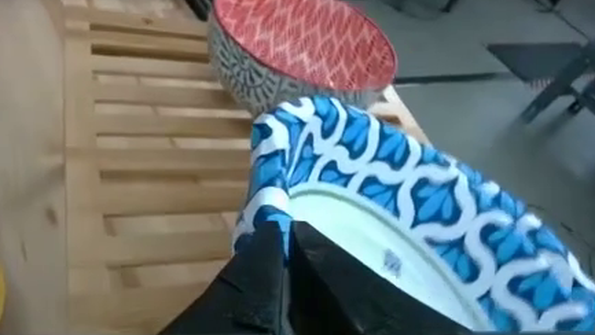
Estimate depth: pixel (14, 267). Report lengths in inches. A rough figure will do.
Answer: 13 inches
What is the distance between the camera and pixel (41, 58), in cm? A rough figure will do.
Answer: 50 centimetres
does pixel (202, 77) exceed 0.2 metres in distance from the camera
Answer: yes
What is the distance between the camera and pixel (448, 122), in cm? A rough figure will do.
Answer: 238 centimetres
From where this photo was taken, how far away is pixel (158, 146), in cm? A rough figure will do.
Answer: 25 centimetres
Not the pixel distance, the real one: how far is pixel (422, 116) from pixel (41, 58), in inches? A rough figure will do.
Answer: 81 inches
